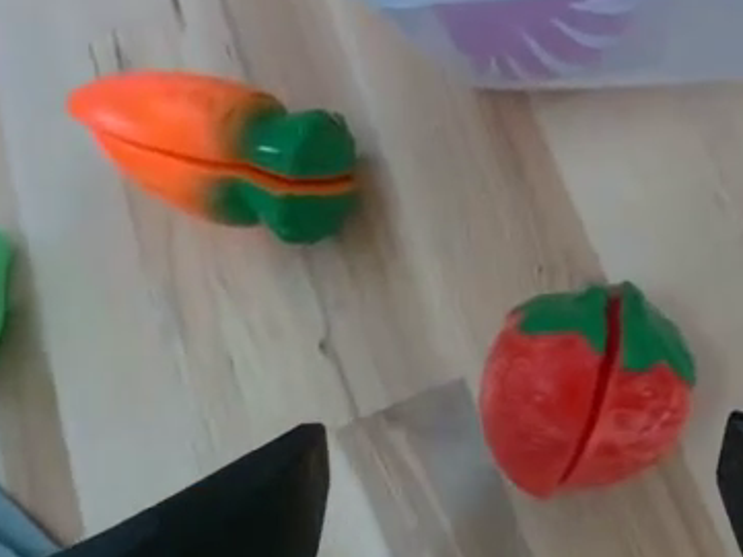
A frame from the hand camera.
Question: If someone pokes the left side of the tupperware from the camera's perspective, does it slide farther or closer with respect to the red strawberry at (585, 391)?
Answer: farther

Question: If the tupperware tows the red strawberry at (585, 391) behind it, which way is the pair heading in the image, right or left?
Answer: right

